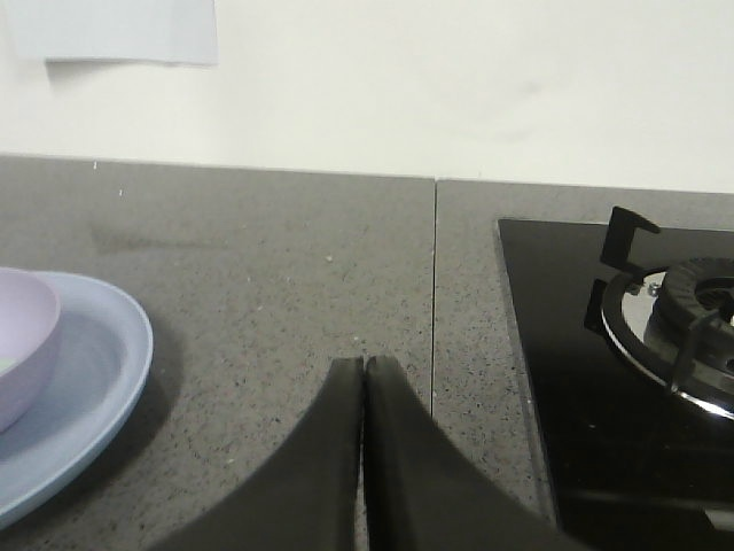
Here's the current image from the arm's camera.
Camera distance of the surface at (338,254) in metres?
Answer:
0.500 m.
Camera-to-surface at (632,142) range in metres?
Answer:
About 0.630 m.
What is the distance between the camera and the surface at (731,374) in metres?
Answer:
Looks like 0.346 m.
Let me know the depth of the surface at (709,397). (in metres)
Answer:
Close to 0.339 m.
